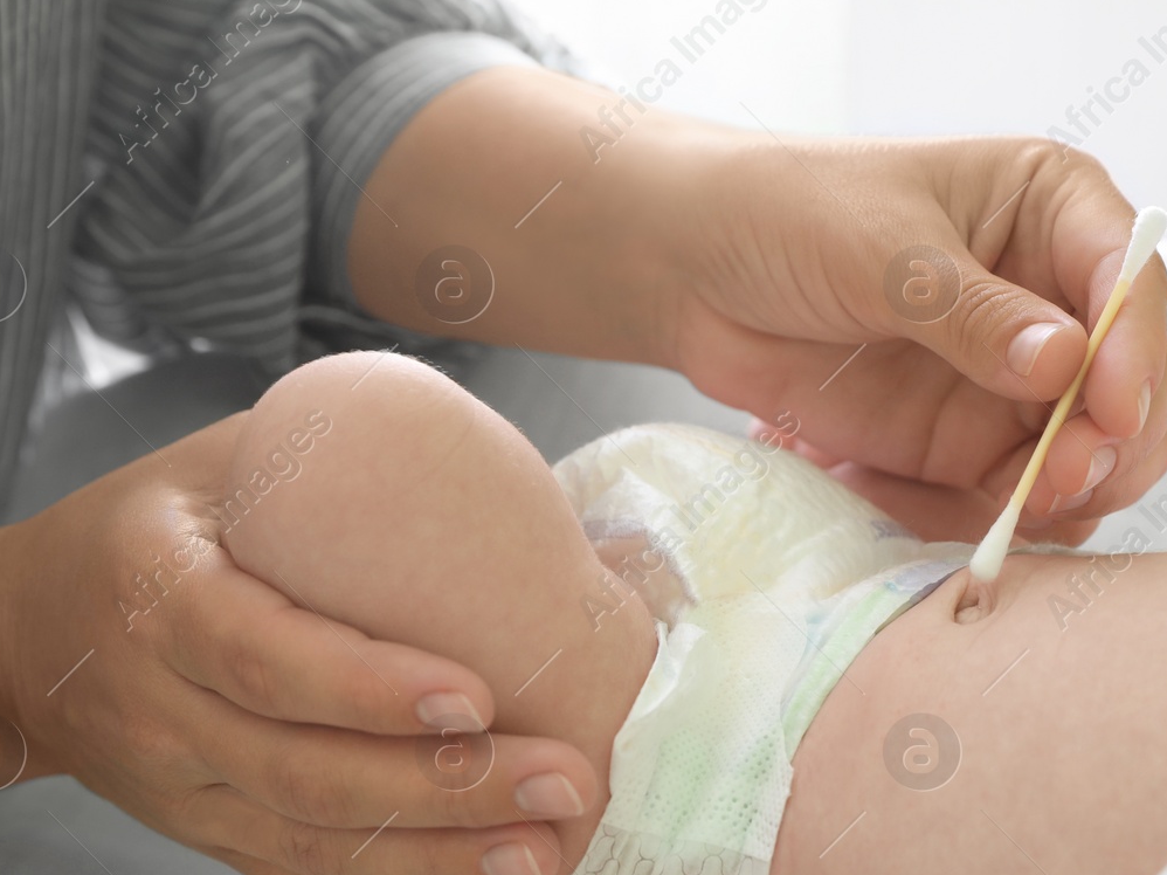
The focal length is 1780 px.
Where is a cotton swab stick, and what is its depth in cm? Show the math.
Location: (1062, 410)
Edge pixels: (979, 578), (1159, 211)
Span in pixels = √((1159 - 979)² + (578 - 211)²) = 409 px
Actual span ≈ 7.0 cm
Distance = focal length · actual span / span in pixels = 1780 · 7.0 / 409 = 30.5 cm
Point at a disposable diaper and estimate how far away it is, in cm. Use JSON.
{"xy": [678, 756], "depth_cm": 30.1}
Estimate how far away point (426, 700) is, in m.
0.283
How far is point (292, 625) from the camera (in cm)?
28.7
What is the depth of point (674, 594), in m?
0.325
